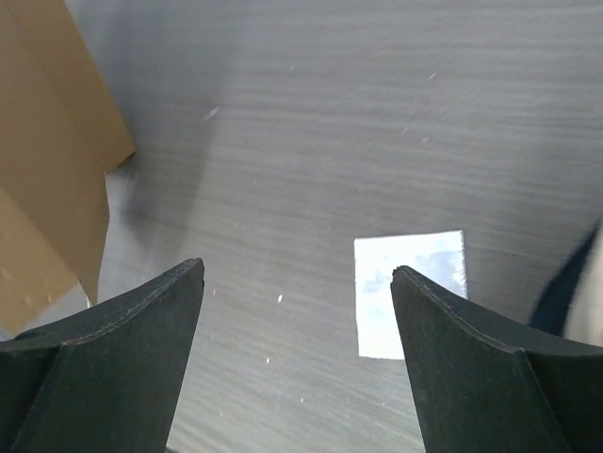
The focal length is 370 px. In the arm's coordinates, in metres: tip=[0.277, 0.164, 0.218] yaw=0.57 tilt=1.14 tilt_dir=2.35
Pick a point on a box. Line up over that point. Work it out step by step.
Box: pixel (63, 132)
Where the gripper would land: (391, 293)
Gap right in the picture: about -0.283 m
Gap up in the picture: about 0.149 m
Picture right, in the arm's axes = (cos(yaw), sin(yaw)) = (cos(0.57), sin(0.57)) = (0.842, 0.540)
Picture up, in the arm's axes = (-sin(yaw), cos(yaw)) = (-0.540, 0.842)
Move = gap right * picture right + gap up * picture up = -0.283 * (0.842, 0.540) + 0.149 * (-0.540, 0.842) = (-0.319, -0.027) m
Target = tip + move = (0.277, 0.164) + (-0.319, -0.027) = (-0.042, 0.137) m
Length of the move = sqrt((-0.319)^2 + (-0.027)^2) = 0.320 m
Lined up already (within 0.02 m)? 0.320 >= 0.02, so no
